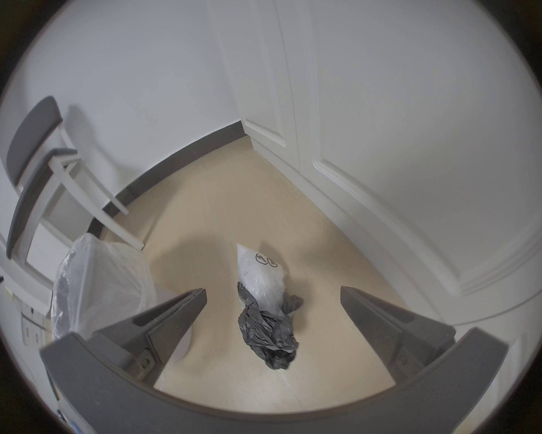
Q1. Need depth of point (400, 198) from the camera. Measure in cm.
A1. 12.8 centimetres

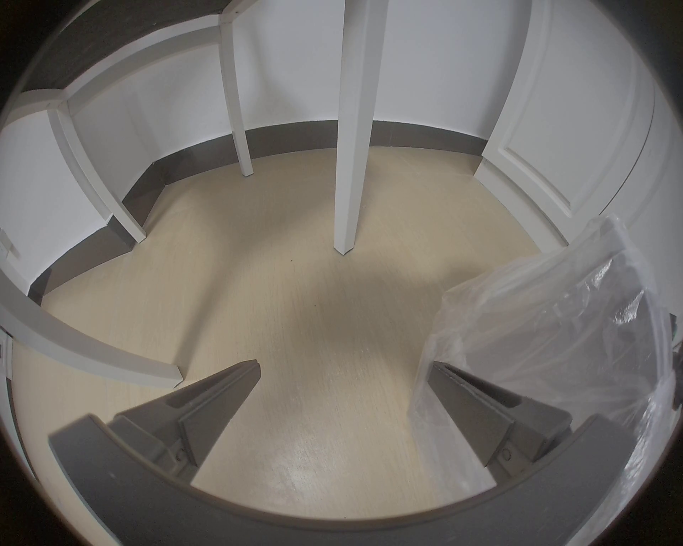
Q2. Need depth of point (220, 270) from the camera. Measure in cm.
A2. 27.9 centimetres

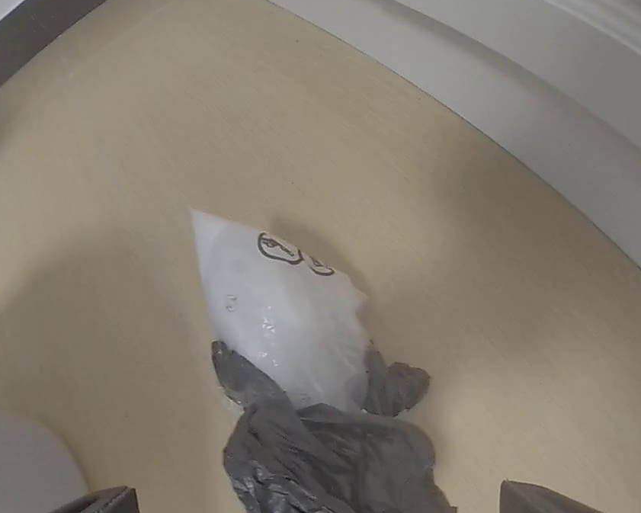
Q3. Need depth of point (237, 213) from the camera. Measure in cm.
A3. 30.5 centimetres

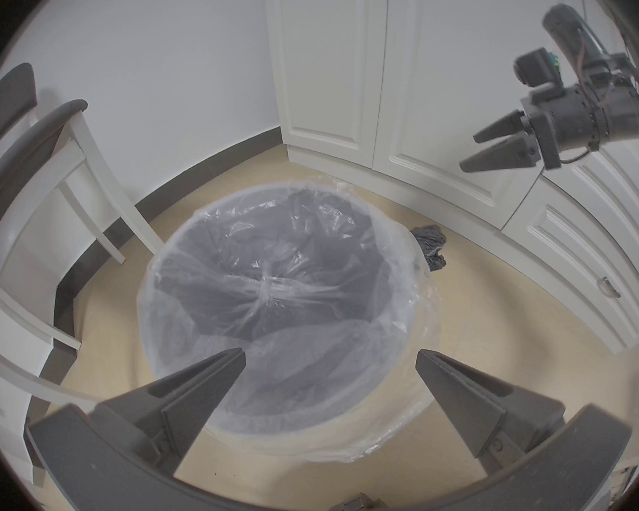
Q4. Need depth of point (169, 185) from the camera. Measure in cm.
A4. 59.3 centimetres

